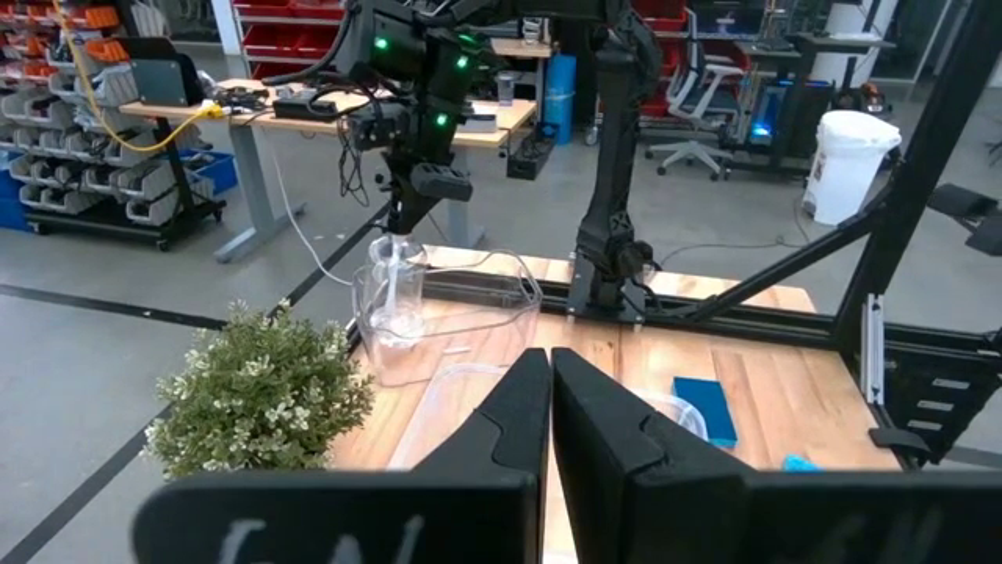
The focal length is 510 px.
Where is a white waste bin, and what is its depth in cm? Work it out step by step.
Location: (857, 138)
Edge pixels: (816, 221), (869, 115)
Span in the image = √((869 - 816)² + (221 - 115)²) = 119 px
Physical span ≈ 67.0 cm
Depth = focal length × physical span / span in the image = 510 × 67.0 / 119 = 287.1 cm
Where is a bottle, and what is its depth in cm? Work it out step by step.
Location: (398, 257)
Edge pixels: (373, 291), (421, 291)
Span in the image = 421 - 373 = 48 px
Physical span ≈ 6.8 cm
Depth = focal length × physical span / span in the image = 510 × 6.8 / 48 = 72.2 cm
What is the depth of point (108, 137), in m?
2.462
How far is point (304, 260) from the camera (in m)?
2.710
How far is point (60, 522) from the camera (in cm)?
141.9
